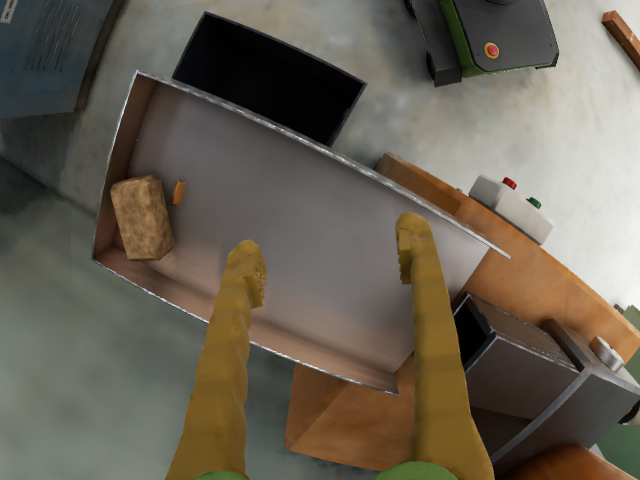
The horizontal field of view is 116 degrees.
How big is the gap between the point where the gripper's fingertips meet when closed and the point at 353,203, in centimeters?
17.9

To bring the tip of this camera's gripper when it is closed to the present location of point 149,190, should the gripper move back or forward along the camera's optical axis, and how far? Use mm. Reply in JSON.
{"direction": "forward", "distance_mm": 134}

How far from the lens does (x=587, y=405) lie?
32.3cm

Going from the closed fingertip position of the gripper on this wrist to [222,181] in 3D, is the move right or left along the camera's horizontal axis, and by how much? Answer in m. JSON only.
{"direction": "left", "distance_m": 0.114}

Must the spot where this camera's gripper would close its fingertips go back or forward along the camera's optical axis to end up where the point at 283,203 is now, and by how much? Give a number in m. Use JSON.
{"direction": "forward", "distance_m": 0.173}

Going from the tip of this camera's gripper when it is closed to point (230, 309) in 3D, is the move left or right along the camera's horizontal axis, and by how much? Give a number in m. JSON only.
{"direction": "left", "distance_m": 0.039}

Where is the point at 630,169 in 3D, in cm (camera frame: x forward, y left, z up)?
(97.6, -150.1, 34.1)

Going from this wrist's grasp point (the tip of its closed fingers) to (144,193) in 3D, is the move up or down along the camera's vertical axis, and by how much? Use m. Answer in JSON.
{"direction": "up", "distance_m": 0.054}

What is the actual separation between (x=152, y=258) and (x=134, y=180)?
9.1 cm

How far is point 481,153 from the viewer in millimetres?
1017

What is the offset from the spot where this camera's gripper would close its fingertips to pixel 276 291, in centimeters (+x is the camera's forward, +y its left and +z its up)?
(21.4, 5.9, -6.0)

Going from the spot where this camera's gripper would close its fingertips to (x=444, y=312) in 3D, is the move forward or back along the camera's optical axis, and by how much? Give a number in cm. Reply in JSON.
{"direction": "back", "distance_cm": 8.4}

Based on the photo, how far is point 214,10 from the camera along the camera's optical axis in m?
0.859

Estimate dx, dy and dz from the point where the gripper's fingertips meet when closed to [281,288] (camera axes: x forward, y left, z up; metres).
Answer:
(0.212, 0.052, -0.055)

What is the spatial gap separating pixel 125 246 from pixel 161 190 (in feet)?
0.259

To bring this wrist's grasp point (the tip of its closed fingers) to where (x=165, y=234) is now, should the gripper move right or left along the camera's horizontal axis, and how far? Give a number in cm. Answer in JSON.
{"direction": "left", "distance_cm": 18.5}

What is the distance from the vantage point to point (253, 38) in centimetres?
70.7

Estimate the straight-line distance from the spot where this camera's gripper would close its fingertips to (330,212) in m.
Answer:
0.178

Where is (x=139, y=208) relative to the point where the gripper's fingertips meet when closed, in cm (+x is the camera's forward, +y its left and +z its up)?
(13.2, 20.1, 3.9)

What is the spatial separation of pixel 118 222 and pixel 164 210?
0.058m
